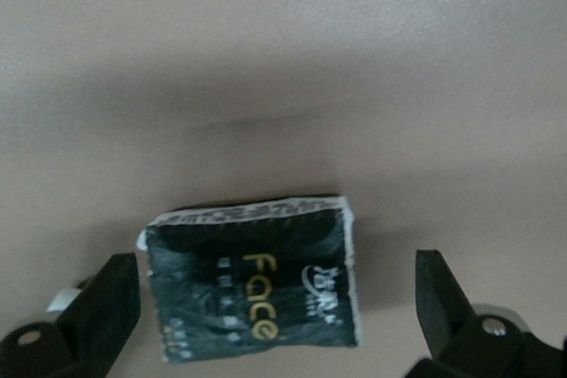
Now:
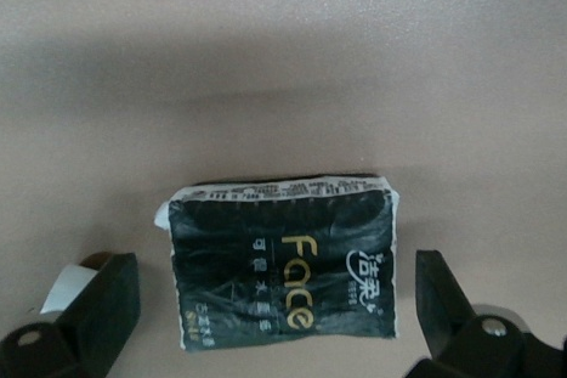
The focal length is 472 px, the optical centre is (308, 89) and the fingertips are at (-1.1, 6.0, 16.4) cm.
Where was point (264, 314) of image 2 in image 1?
[232, 326]
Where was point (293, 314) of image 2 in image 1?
[257, 326]
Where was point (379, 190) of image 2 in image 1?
[332, 208]
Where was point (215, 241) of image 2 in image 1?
[186, 261]
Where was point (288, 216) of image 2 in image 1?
[249, 236]
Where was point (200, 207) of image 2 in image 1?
[173, 230]
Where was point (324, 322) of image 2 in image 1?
[287, 333]
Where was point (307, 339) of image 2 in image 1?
[275, 350]
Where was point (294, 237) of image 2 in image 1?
[254, 255]
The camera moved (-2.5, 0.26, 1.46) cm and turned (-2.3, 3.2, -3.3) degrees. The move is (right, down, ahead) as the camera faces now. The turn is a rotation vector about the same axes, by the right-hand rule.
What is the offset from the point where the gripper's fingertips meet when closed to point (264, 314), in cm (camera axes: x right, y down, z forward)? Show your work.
Match in image 1: (232, 326)
Lens distortion: small
Without the rotation = (232, 326) rotated by (2.3, -3.2, 3.3) degrees = (193, 300)
Parallax in x = 193 - 264 = -71 px
Pixels from centre = 193 - 308 = -115 px
Depth = (focal length × move right - pixels from centre × move ahead) / parallax = (472 × (-2.5) - (-115) × 1.46) / (-71) = (-1180 - (-167.9)) / (-71) = -1012.1 / (-71) = 14.3 cm
Right of the camera = (x - centre x) × depth / focal length = (264 - 308) × 14.3 / 472 = -1.3 cm
Down from the camera = (y - centre y) × depth / focal length = (314 - 89) × 14.3 / 472 = 6.8 cm
Offset = (right, down, depth) - fingertips = (-1.3, 6.8, 14.3) - (-1.1, 6.0, 16.4) = (-0.2, 0.8, -2.1) cm
Is that point where the fingertips would close? yes
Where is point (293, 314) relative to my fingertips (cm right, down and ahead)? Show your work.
Match in image 1: (257, 326)
Lens distortion: small
Without the rotation = (257, 326) rotated by (2.3, -3.2, 3.3) degrees = (218, 301)
Parallax in x = 218 - 293 = -75 px
Pixels from centre = 218 - 308 = -90 px
Depth = (focal length × move right - pixels from centre × move ahead) / parallax = (472 × (-2.5) - (-90) × 1.46) / (-75) = (-1180 - (-131.4)) / (-75) = -1048.6 / (-75) = 14.0 cm
Right of the camera = (x - centre x) × depth / focal length = (293 - 308) × 14.0 / 472 = -0.4 cm
Down from the camera = (y - centre y) × depth / focal length = (314 - 89) × 14.0 / 472 = 6.7 cm
Offset = (right, down, depth) - fingertips = (-0.4, 6.7, 14.0) - (-1.1, 6.0, 16.4) = (0.7, 0.7, -2.4) cm
Is that point where the fingertips would close? yes
